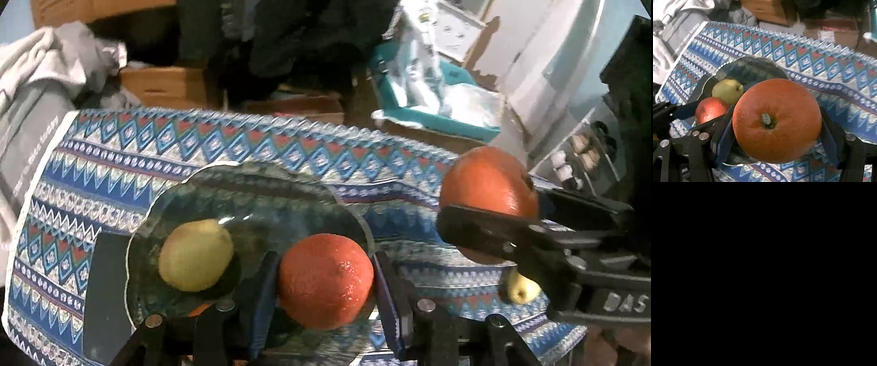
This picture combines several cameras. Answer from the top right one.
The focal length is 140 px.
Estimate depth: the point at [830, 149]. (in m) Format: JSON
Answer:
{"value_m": 0.075}
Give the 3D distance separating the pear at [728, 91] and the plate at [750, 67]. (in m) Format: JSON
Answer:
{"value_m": 0.106}
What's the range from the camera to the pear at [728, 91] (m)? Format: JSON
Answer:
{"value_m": 0.302}
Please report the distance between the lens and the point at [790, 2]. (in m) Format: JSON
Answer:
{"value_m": 0.684}
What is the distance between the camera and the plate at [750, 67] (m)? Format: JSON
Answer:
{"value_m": 0.374}
